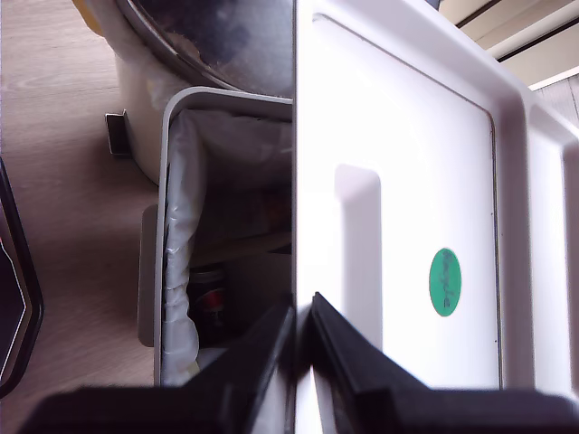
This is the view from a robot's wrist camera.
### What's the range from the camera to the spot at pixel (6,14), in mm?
816

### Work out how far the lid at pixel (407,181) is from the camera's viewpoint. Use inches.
7.3

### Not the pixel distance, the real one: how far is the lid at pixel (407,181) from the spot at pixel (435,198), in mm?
25

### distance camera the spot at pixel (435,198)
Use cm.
20.2

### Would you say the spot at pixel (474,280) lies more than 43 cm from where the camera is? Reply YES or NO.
NO

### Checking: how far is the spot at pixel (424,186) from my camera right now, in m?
0.195

